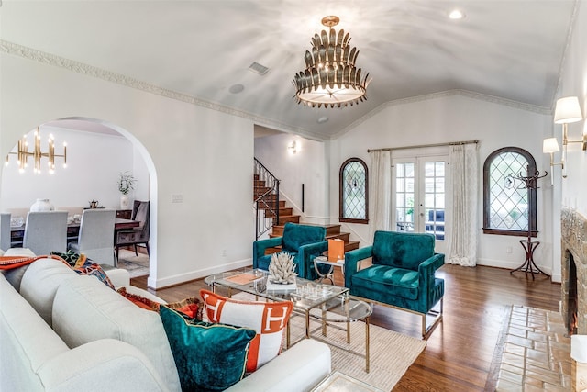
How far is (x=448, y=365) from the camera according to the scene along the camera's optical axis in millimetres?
2553

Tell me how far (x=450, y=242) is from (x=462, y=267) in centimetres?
55

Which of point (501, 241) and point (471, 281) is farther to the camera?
point (501, 241)

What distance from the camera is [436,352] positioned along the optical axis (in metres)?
2.77

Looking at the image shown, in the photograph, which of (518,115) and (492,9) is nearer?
(492,9)

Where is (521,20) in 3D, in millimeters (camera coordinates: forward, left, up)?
(3041, -2253, 1732)

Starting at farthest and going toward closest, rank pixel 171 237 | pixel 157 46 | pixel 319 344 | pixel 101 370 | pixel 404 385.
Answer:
1. pixel 171 237
2. pixel 157 46
3. pixel 404 385
4. pixel 319 344
5. pixel 101 370

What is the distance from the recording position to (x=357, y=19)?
3.58 meters

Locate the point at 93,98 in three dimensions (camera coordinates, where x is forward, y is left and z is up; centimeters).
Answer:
(382, 249, 121)

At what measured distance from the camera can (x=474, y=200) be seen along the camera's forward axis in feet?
19.8

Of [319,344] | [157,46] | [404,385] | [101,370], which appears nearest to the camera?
[101,370]

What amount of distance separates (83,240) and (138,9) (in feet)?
10.4

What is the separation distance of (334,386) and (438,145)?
20.5 ft

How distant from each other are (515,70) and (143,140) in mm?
5278

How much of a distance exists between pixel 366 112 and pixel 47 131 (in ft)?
23.9

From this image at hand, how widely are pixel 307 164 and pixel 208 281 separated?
5519 mm

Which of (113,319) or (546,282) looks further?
(546,282)

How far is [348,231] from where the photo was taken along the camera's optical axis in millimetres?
7781

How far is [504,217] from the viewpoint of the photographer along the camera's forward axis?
19.2 ft

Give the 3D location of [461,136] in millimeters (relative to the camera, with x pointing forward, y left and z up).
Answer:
(6273, -3432, 1216)

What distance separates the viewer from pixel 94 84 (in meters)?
3.82

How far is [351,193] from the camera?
7754 millimetres

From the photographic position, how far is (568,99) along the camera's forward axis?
2.26m
